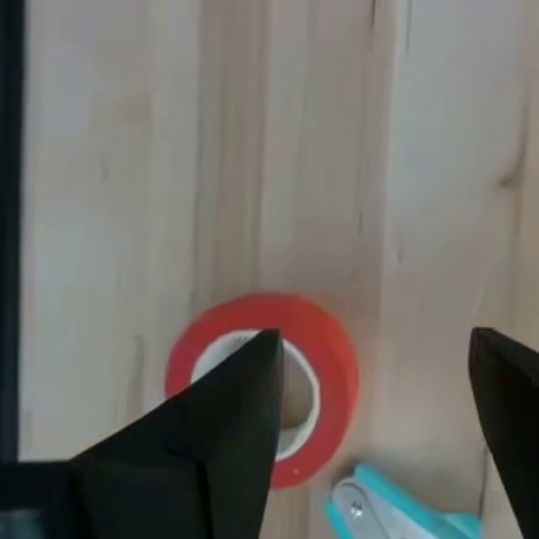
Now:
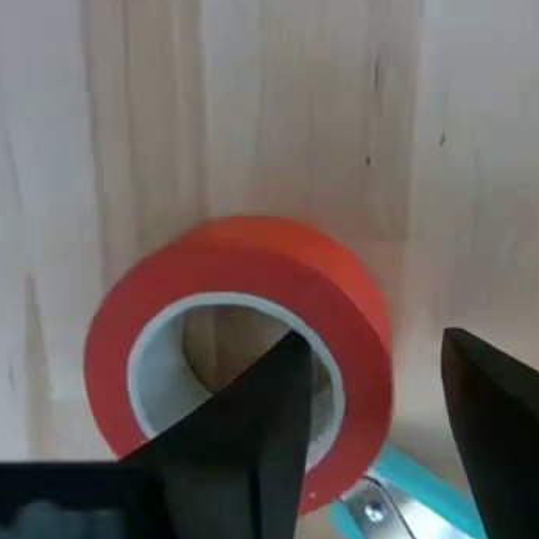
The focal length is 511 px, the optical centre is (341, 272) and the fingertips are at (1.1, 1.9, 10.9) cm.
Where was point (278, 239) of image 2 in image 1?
[298, 305]
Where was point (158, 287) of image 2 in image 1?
[218, 325]
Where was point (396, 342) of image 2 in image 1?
[365, 385]
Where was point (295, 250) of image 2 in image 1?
[307, 312]
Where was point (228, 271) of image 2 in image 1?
[262, 317]
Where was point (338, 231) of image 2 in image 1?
[334, 311]
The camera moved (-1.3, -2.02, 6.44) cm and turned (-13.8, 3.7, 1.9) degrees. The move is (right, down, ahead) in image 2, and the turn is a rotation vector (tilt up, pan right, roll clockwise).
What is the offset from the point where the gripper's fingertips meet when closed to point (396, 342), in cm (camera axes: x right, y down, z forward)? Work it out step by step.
Match in image 1: (365, 385)
Lens distortion: small
With the camera's turn undone = (365, 385) rotated by (13.8, -3.7, -1.9) degrees = (333, 260)
Disparity in y = 260 − 342 = -82 px
Pixels from centre = 260 − 272 = -12 px
Depth = (focal length × move down − pixels from centre × move ahead) ÷ disparity = (511 × (-2.02) − (-12) × 6.44) ÷ (-82) = (-1032.22 − (-77.28)) ÷ (-82) = -954.94 ÷ (-82) = 11.6 cm
Right of the camera = (x − centre x) × depth ÷ focal length = (396 − 341) × 11.6 ÷ 511 = 1.2 cm
Down from the camera = (y − centre y) × depth ÷ focal length = (342 − 272) × 11.6 ÷ 511 = 1.6 cm
From the fingertips = (right, down, depth) − fingertips = (1.2, 1.6, 11.6) − (1.1, 1.9, 10.9) = (0.1, -0.3, 0.7) cm
Between the fingers? maybe
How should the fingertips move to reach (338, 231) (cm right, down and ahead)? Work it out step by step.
Match in image 1: (334, 311)
Lens distortion: small
With the camera's turn undone = (334, 311) rotated by (13.8, -3.7, -1.9) degrees = (300, 188)
Disparity in y = 188 − 231 = -43 px
Pixels from centre = 188 − 272 = -84 px
Depth = (focal length × move down − pixels from centre × move ahead) ÷ disparity = (511 × (-2.02) − (-84) × 6.44) ÷ (-43) = (-1032.22 − (-540.96)) ÷ (-43) = -491.26 ÷ (-43) = 11.4 cm
Right of the camera = (x − centre x) × depth ÷ focal length = (338 − 341) × 11.4 ÷ 511 = -0.1 cm
Down from the camera = (y − centre y) × depth ÷ focal length = (231 − 272) × 11.4 ÷ 511 = -0.9 cm
From the fingertips = (right, down, depth) − fingertips = (-0.1, -0.9, 11.4) − (1.1, 1.9, 10.9) = (-1.2, -2.8, 0.5) cm
Between the fingers? no
